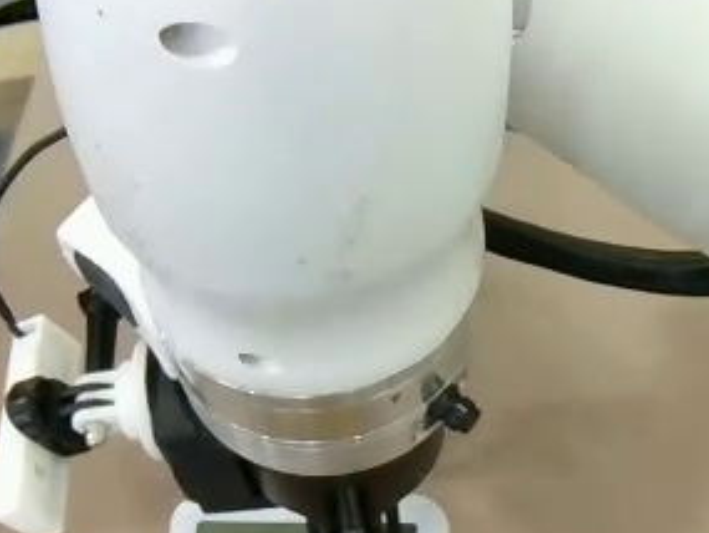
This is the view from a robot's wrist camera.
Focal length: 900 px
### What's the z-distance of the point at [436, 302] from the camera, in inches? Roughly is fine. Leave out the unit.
8

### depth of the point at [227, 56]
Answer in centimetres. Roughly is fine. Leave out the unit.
13

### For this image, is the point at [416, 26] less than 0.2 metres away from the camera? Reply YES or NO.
YES.

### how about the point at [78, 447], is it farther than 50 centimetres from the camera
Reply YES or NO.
NO.

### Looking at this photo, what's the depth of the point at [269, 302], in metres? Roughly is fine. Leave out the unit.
0.18

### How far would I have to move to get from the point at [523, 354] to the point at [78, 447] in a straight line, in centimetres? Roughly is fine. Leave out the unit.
28

